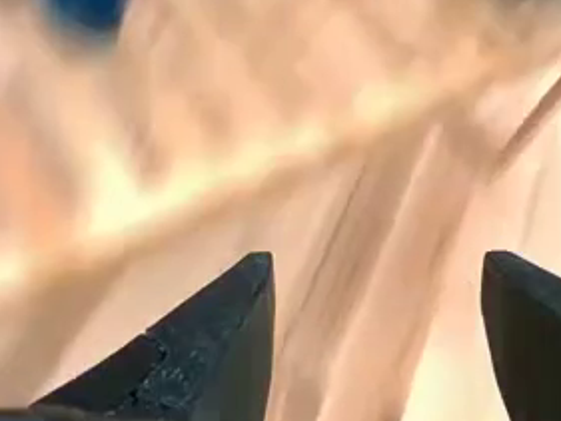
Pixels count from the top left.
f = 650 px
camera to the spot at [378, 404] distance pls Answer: About 366 mm.
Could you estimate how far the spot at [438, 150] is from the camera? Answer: I'd say 498 mm.
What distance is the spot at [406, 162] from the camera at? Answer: Roughly 486 mm from the viewpoint.
